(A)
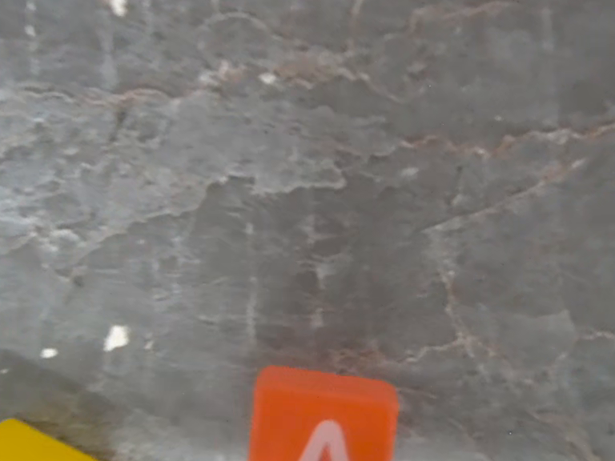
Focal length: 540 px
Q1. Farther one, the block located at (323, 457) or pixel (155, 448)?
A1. pixel (155, 448)

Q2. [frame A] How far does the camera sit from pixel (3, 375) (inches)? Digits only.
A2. 4.9

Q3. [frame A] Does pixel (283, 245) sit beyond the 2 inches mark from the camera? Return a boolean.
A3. True

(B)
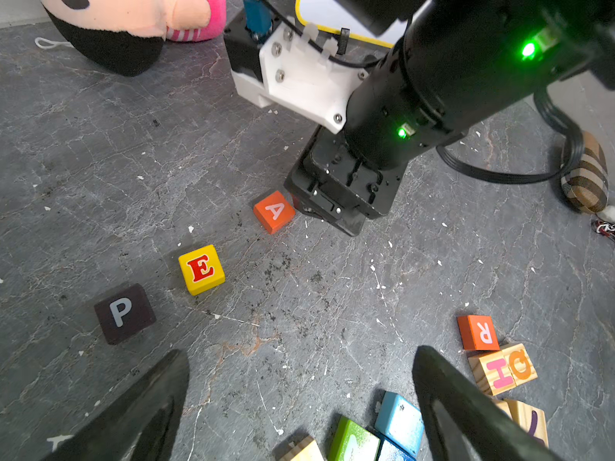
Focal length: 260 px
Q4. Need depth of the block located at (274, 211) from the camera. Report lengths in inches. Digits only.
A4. 10.0

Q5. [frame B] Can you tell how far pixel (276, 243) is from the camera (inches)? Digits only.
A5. 9.9

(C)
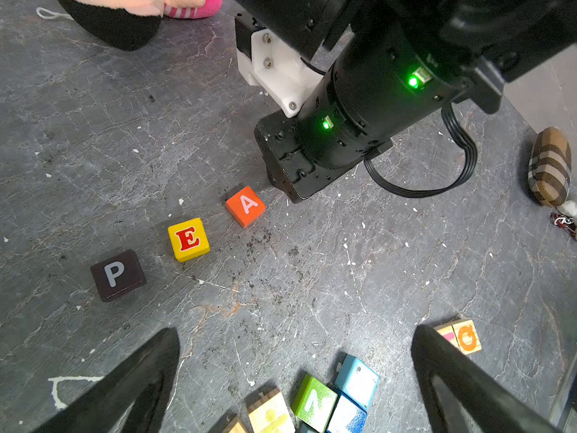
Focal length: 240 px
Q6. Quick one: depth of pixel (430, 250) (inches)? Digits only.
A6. 12.0

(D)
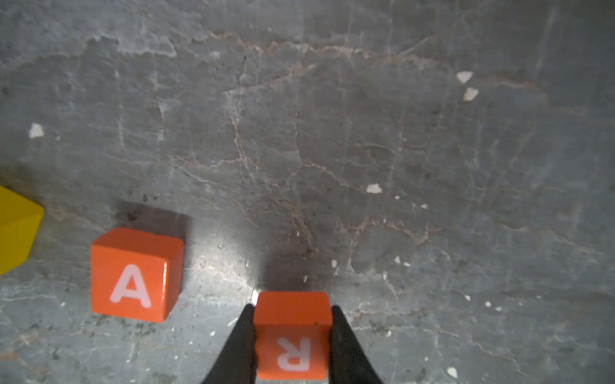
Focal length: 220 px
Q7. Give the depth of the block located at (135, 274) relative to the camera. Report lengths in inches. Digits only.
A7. 3.3

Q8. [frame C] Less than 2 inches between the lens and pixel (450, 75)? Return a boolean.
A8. False

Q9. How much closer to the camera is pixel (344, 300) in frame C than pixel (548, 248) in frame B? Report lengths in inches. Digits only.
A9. 3.6

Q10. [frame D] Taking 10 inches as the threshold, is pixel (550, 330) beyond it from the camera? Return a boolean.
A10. False

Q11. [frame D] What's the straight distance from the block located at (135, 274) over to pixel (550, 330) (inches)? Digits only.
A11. 8.5

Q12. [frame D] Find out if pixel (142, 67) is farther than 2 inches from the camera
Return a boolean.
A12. True

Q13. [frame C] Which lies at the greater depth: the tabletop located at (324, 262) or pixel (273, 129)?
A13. tabletop located at (324, 262)

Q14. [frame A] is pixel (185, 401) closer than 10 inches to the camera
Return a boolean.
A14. True

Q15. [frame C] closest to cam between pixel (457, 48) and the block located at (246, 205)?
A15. pixel (457, 48)

